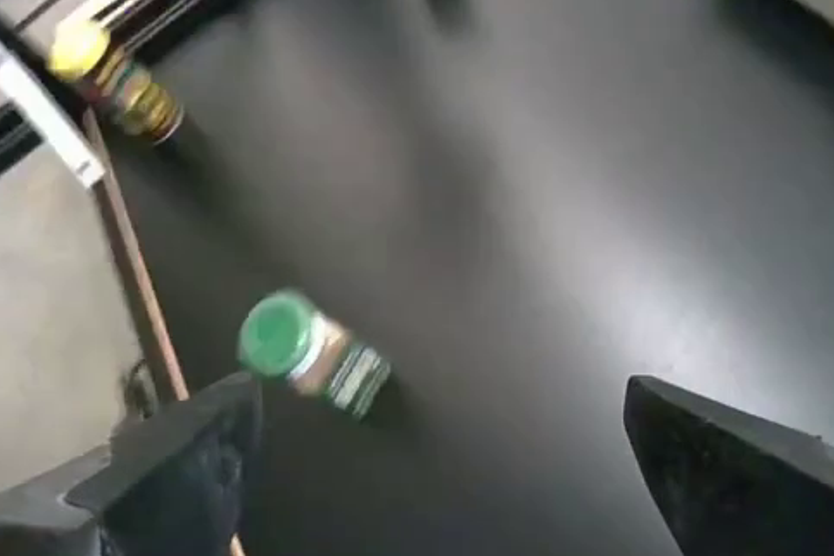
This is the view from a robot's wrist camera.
- By how much, and which way, is the green-lidded jar at (296, 347) off to the side of the gripper? Give it in millimeters.
= left: 63
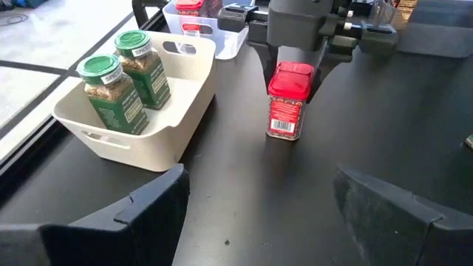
- By how much, and which way, is the red-lidded boxy spice container at (291, 80) off to the side of the gripper? Give it in millimeters.
= right: 51
